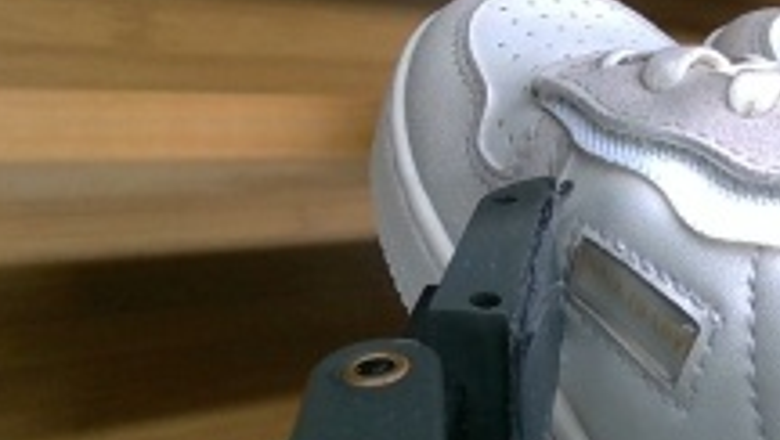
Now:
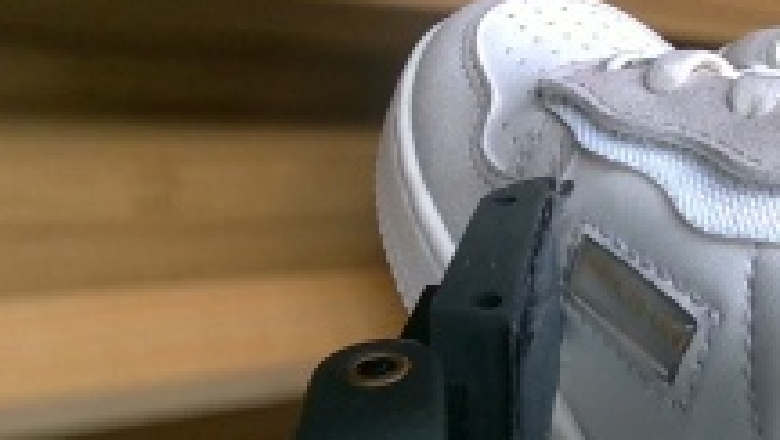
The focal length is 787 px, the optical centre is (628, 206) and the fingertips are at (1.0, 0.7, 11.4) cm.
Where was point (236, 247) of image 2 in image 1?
[206, 73]
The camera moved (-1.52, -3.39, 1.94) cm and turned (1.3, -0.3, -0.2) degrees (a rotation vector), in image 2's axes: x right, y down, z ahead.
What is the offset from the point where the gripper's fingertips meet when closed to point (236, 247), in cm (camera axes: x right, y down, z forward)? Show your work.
Same point in image 1: (206, 73)
Lens distortion: small
Corrected for the turn = (206, 73) rotated by (-1.3, 0.3, 0.2) degrees = (213, 90)
Shift in y = 90 - 247 = -157 px
Pixels from centre = 90 - 206 = -116 px
Depth = (focal length * move down - pixels from centre * move ahead) / shift = (787 * (-3.39) - (-116) * 1.94) / (-157) = (-2667.93 - (-225.04)) / (-157) = -2442.89 / (-157) = 15.6 cm
Right of the camera = (x - centre x) * depth / focal length = (236 - 628) * 15.6 / 787 = -7.8 cm
Down from the camera = (y - centre y) * depth / focal length = (247 - 206) * 15.6 / 787 = 0.8 cm
Offset = (right, down, depth) - fingertips = (-7.8, 0.8, 15.6) - (1.0, 0.7, 11.4) = (-8.8, 0.1, 4.2) cm
Is that point where the fingertips would close? no
